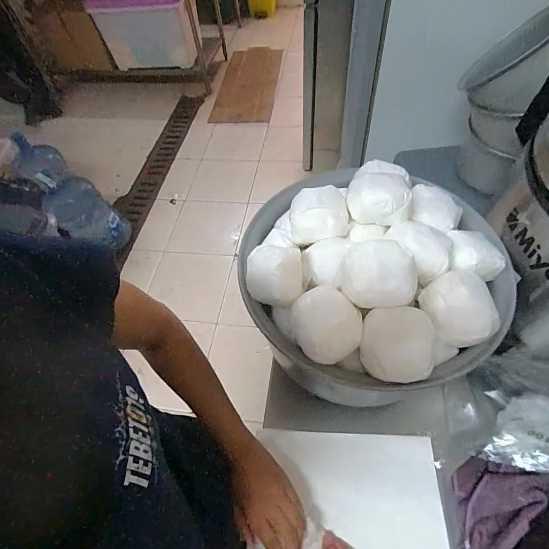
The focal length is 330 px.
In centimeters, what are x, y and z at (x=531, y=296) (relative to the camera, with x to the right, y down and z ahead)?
(39.5, 3.4, 50.6)

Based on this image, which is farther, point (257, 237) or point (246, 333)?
point (246, 333)

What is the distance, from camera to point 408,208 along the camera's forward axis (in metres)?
0.420

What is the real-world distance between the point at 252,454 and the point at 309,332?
20.6 cm

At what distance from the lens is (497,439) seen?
0.474 meters

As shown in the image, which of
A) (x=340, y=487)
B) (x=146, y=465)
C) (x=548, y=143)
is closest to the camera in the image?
(x=146, y=465)

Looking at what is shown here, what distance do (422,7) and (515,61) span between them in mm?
214

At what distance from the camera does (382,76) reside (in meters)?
0.850

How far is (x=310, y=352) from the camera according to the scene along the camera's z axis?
372 millimetres

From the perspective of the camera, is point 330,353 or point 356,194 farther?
point 356,194

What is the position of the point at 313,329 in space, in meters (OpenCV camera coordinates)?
(0.044, 0.061, 0.366)

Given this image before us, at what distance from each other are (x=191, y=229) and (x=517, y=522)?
5.312 ft

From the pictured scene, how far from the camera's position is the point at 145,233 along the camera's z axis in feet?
5.666

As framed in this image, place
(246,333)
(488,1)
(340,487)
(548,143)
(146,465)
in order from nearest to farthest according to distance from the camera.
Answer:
(146,465)
(548,143)
(340,487)
(488,1)
(246,333)

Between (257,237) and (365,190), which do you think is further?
(257,237)

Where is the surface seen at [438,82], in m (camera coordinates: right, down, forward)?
(0.414, -0.486, 0.832)

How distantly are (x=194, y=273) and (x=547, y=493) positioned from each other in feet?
4.730

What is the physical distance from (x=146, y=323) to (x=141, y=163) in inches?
68.77

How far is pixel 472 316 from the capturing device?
357mm

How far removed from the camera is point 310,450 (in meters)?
0.525

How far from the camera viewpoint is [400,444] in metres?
0.515

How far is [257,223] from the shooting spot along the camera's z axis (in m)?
0.497

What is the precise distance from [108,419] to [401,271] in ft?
1.222
